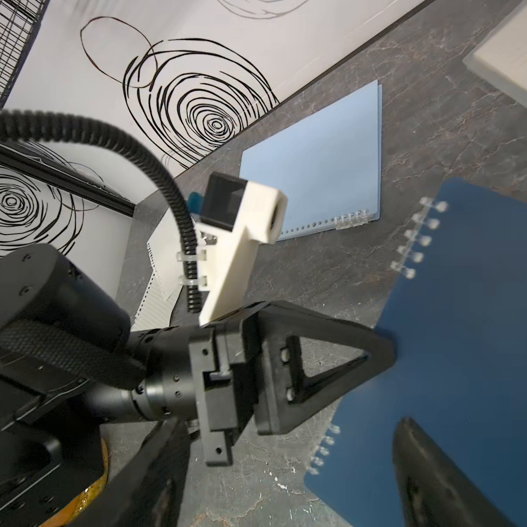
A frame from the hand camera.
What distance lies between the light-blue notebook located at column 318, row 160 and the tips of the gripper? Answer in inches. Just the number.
14.9
